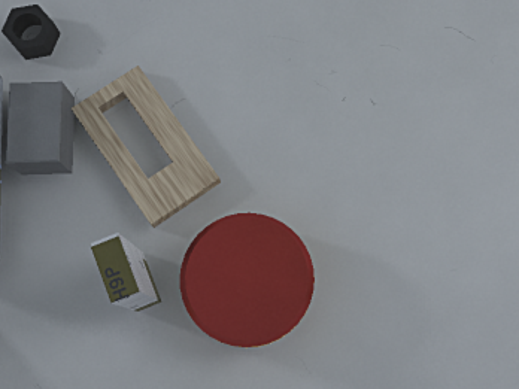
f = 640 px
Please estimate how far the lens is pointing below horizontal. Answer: 76 deg
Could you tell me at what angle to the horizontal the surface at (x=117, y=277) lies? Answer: 0 deg
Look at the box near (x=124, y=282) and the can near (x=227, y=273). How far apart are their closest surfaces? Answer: 1.7 centimetres
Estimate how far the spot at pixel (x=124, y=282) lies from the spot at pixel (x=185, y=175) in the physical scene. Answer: 10.6 centimetres
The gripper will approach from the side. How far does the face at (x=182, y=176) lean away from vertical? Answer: 90 deg
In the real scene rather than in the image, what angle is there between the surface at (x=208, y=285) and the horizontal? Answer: 0 deg
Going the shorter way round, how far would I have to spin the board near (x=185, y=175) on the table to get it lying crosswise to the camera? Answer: 55 deg
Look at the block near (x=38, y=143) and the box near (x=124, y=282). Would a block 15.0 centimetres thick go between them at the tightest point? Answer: nope
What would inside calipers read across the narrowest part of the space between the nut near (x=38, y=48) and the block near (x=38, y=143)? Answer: 3.1 centimetres
